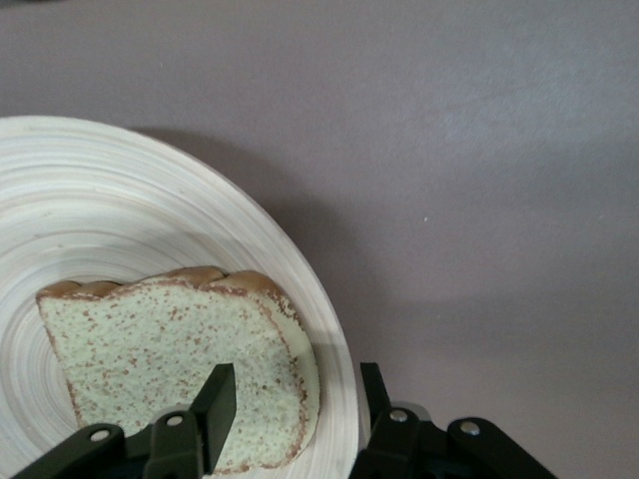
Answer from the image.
- Seen from the camera, which is farther off, pixel (138, 442) or pixel (69, 18)?
- Pixel (69, 18)
- Seen from the camera, which is farther off, pixel (381, 258) or pixel (332, 342)?
- Pixel (381, 258)
- Tell me how far into the scene pixel (411, 321) sits, measured from the camera. Report lengths in millimetres.
- 215 mm
- Can you measure pixel (411, 321) to pixel (138, 442), in millimetres?
- 147 mm
